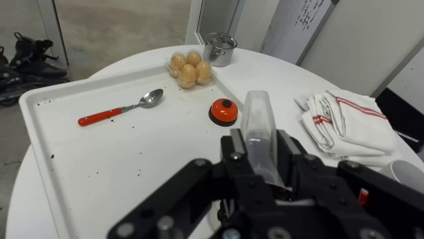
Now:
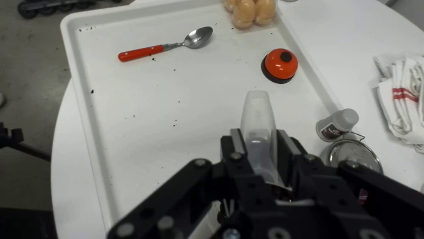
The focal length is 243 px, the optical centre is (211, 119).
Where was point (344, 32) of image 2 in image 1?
[267, 84]
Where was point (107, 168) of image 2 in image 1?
[73, 226]
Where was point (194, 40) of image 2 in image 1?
[149, 100]
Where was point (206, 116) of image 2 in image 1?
[168, 162]
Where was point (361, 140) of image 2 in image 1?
hidden
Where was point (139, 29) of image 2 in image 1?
[97, 98]
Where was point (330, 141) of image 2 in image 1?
hidden
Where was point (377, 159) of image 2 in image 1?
hidden
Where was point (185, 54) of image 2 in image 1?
[141, 113]
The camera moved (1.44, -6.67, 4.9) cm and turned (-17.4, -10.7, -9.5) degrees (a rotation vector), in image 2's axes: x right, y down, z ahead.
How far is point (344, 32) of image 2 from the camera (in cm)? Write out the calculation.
In image 1: (267, 84)
Lens distortion: small
With the camera's turn undone = (267, 84) rotated by (17.4, 10.7, 9.5) degrees = (339, 13)
Parallax in y = 13 − 32 = -19 px
Pixels from centre = 13 − 119 = -106 px
Depth = (focal length × move down − pixels from centre × move ahead) / parallax = (243 × (-6.67) − (-106) × 4.9) / (-19) = (-1620.81 − (-519.4)) / (-19) = -1101.41 / (-19) = 58.0 cm
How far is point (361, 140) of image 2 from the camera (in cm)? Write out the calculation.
In image 1: hidden, so can't triangulate
Depth ≈ 47.2 cm
